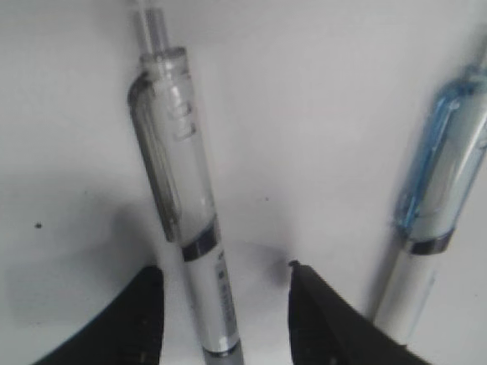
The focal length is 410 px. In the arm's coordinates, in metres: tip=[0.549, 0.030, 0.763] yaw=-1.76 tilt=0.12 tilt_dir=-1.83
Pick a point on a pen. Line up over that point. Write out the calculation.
Pen: pixel (447, 162)
Going straight down, the gripper lands at: (227, 295)
Offset right in the image ≈ 0.059 m
Offset up in the image ≈ 0.040 m
Image right, in the arm's axes = (cos(yaw), sin(yaw)) = (cos(-1.76), sin(-1.76)) = (-0.188, -0.982)
Image up, in the arm's axes = (-sin(yaw), cos(yaw)) = (0.982, -0.188)
Move = offset right · image right + offset up · image up = 0.059 · (-0.188, -0.982) + 0.040 · (0.982, -0.188) = (0.028, -0.065) m
Target = tip + move = (0.549, 0.030) + (0.028, -0.065) = (0.577, -0.035) m
Length of the move = √(0.028² + (-0.065)²) = 0.071 m
Lined up already (within 0.02 m)? 0.071 ≥ 0.02, so no
